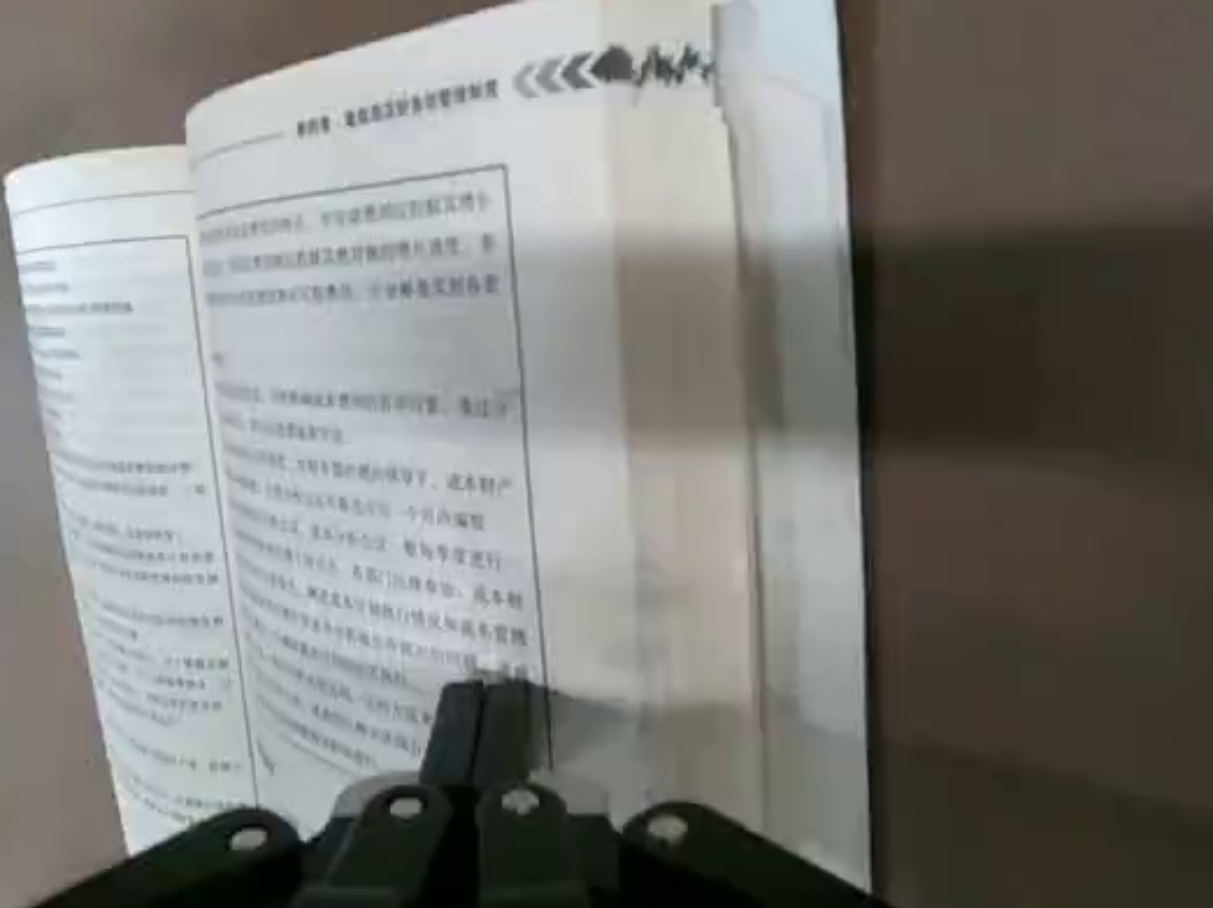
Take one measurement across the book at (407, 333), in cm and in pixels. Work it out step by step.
Actual span ≈ 13.2 cm
Endpoints: (399, 36), (420, 749)
Span in the image = sqrt((420 - 399)^2 + (749 - 36)^2) = 713 px
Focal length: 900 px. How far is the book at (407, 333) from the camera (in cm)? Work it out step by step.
Distance = focal length * actual span / span in the image = 900 * 13.2 / 713 = 16.7 cm
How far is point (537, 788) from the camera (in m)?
0.110
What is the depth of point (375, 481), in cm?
17.2
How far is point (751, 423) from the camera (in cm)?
14.3
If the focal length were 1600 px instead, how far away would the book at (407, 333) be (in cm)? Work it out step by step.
Distance = focal length * actual span / span in the image = 1600 * 13.2 / 713 = 29.6 cm
